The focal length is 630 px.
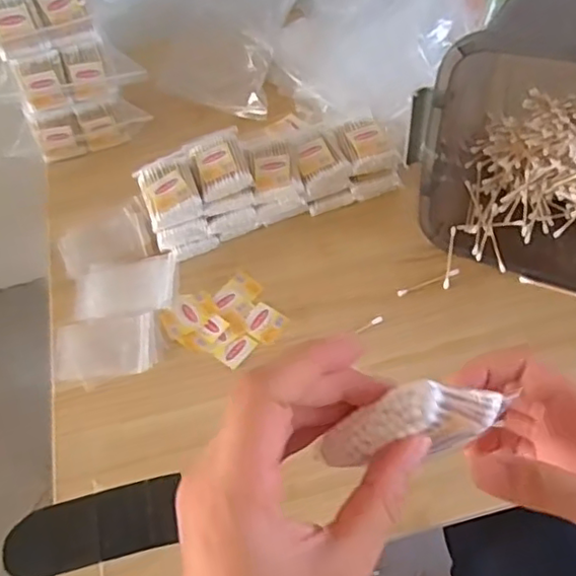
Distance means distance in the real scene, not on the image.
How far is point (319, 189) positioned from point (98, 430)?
1.113ft

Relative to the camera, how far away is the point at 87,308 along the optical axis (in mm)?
684

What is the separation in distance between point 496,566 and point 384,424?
347 mm

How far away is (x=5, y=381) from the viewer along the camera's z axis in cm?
116.3

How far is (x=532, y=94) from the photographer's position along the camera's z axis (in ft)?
2.264

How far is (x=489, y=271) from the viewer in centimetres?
66.1

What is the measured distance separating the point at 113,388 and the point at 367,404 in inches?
17.27

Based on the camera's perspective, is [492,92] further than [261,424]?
Yes

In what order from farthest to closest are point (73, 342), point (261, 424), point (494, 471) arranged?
point (73, 342) → point (494, 471) → point (261, 424)

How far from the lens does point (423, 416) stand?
0.239 m

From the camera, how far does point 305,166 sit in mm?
693

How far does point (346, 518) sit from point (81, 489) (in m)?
0.420

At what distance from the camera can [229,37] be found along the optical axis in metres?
0.816

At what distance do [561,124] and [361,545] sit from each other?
0.579 m

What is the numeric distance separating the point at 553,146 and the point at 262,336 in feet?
1.205

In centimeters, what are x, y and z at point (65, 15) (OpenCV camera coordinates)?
(-24.7, -30.2, 70.6)

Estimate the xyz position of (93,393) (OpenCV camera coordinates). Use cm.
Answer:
(-19.4, 10.6, 63.1)

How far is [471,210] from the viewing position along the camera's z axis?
70.5 cm

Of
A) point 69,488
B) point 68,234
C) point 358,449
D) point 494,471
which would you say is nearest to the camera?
point 358,449

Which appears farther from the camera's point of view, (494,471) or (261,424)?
(494,471)

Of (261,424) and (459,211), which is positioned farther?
(459,211)

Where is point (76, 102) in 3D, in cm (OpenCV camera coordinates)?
(-25.7, -22.5, 77.3)

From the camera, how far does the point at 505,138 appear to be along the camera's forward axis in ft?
2.360
